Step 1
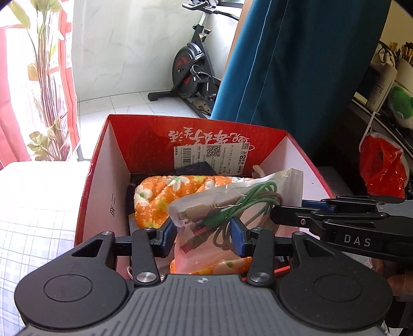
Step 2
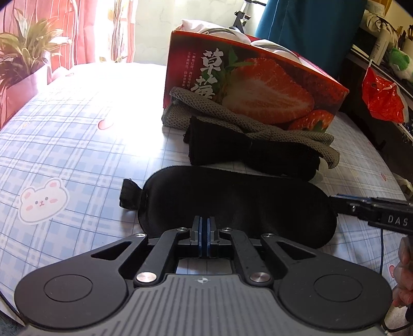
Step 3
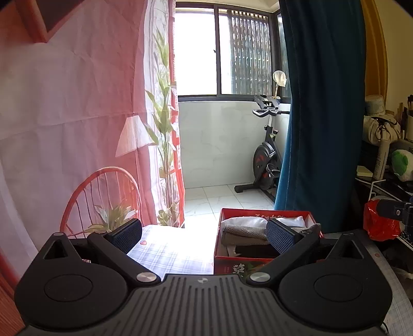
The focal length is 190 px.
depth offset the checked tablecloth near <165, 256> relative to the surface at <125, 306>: 540 mm
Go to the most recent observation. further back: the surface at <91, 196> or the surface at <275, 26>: The surface at <275, 26>
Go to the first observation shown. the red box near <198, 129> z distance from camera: 288 mm
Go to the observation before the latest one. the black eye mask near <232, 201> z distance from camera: 179 mm
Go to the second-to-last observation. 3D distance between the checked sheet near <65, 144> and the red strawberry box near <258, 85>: 286 mm
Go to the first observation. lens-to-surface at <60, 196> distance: 271 mm
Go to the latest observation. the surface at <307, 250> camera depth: 74 mm
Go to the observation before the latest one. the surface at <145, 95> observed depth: 320 mm
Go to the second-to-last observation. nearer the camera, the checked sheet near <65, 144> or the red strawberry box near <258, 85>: The checked sheet
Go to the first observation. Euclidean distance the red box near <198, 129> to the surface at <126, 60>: 1665 mm
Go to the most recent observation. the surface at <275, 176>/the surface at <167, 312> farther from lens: The surface at <275, 176>
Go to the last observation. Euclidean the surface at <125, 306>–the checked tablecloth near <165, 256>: 595 mm
